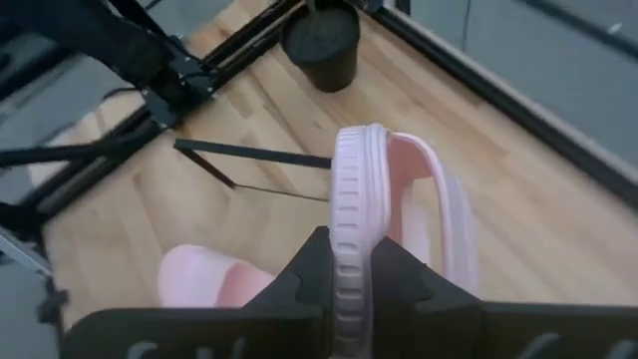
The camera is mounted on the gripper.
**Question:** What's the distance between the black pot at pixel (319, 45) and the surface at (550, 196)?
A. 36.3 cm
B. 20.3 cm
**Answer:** A.

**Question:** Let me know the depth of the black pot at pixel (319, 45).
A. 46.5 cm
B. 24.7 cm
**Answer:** A.

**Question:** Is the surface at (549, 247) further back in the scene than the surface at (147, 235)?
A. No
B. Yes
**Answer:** A.

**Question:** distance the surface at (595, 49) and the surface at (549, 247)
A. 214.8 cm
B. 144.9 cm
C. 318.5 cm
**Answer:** B.

